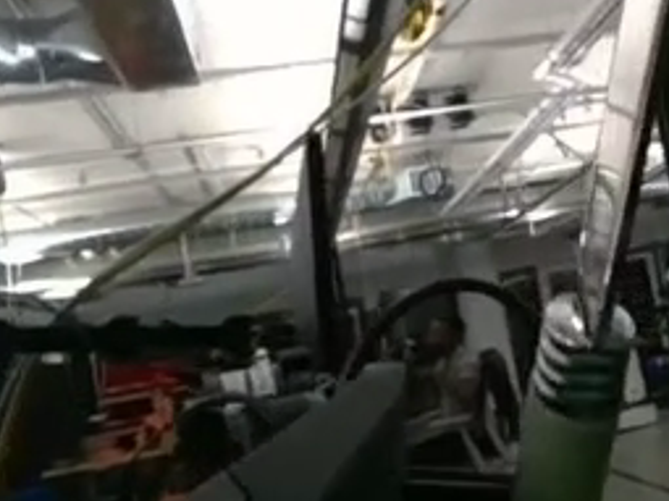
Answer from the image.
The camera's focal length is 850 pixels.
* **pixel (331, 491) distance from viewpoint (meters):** 0.07
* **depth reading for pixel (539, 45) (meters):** 4.77
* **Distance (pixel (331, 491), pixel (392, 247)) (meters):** 5.49
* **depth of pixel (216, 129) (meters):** 5.17
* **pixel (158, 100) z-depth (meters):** 4.75
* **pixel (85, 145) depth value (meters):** 5.31
